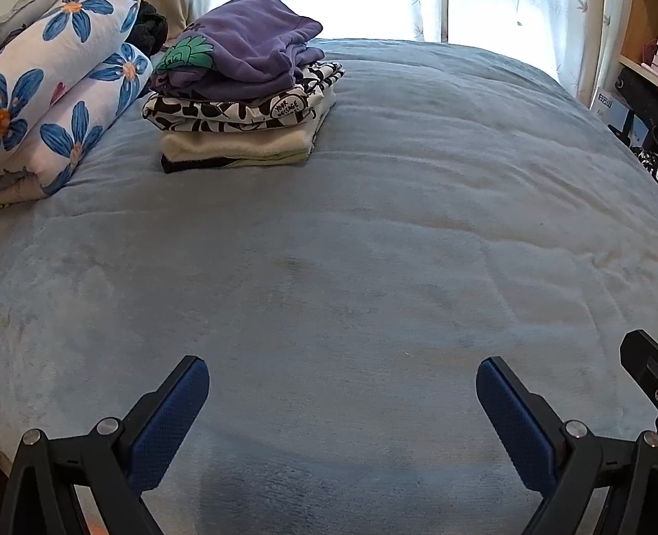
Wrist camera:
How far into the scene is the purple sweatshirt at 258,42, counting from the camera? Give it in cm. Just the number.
43.4

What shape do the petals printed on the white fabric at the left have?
The petals are elongated ovals that taper toward their tips.

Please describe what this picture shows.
The picture shows a bed with a greyish-blue cover, on which a stack of folded fabric items topped by a purple garment sits beside white floral-patterned fabric, with two dark gripper jaws with blue pads in the foreground and bright curtained windows behind.

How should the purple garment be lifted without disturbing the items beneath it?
Grasp the purple garment gently by its fabric and raise it straight up, taking care not to catch the layer beneath it.

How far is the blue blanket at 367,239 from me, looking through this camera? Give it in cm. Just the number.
33.2

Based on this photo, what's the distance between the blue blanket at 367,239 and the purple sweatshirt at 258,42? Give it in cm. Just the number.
39.9

